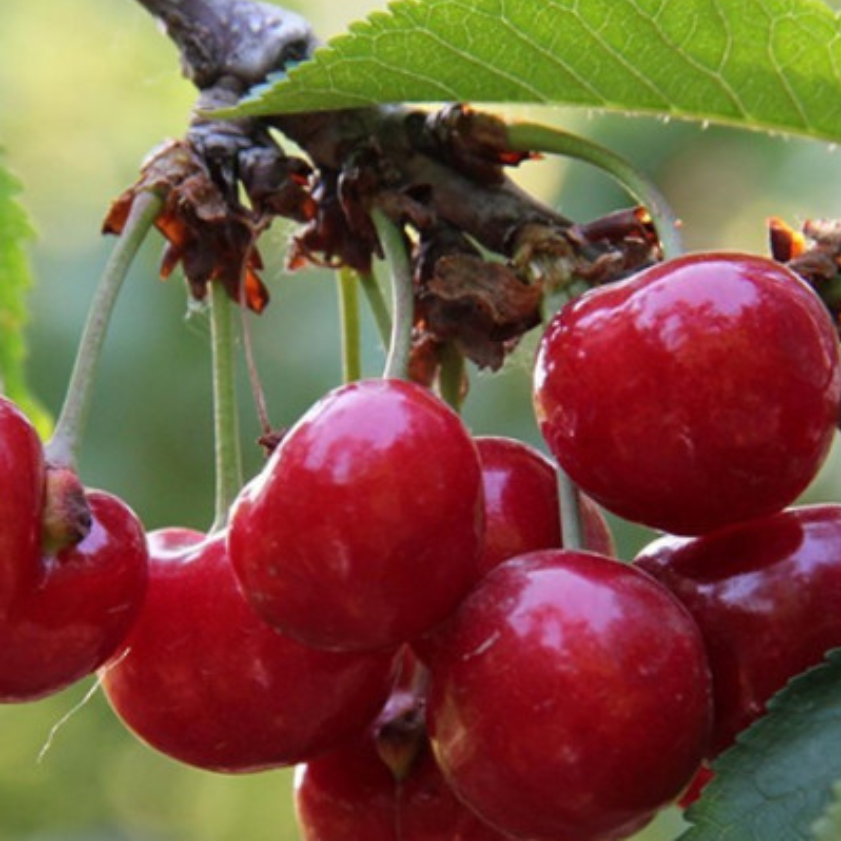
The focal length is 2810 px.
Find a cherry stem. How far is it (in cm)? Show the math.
Pixel: (98, 331)
Endpoints: (53, 464), (146, 192)
Span in pixels = sqrt((146 - 53)**2 + (464 - 192)**2) = 287 px
Actual span ~ 2.2 cm
Distance = focal length * actual span / span in pixels = 2810 * 2.2 / 287 = 21.5 cm
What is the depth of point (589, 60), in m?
0.219
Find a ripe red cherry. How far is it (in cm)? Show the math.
Pixel: (692, 390)
Endpoints: (540, 420), (839, 363)
Span in pixels = sqrt((839 - 540)**2 + (420 - 363)**2) = 304 px
Actual span ~ 2.2 cm
Distance = focal length * actual span / span in pixels = 2810 * 2.2 / 304 = 20.3 cm
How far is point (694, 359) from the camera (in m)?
0.200
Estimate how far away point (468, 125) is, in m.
0.231
